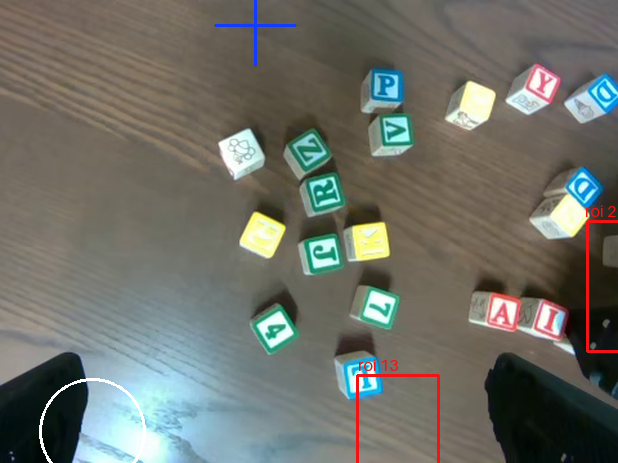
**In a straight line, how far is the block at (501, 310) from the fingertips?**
From the end effector fingertips to the block at (501, 310) it is 33.6 cm.

